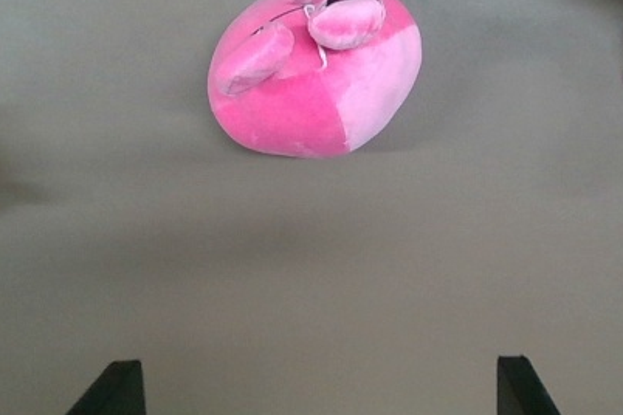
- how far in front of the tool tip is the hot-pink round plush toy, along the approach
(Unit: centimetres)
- ~28.5 cm.
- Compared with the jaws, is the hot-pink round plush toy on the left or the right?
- Left.
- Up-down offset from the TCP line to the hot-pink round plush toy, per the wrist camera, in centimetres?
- 8.8 cm up.
